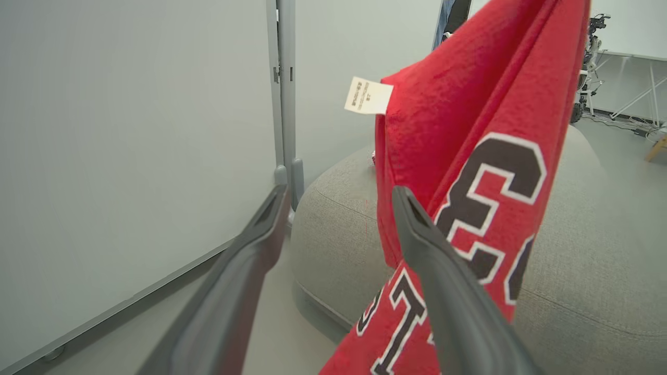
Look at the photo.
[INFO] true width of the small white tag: 2.8 centimeters
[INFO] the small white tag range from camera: 17.5 centimeters
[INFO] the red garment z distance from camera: 14.6 centimeters
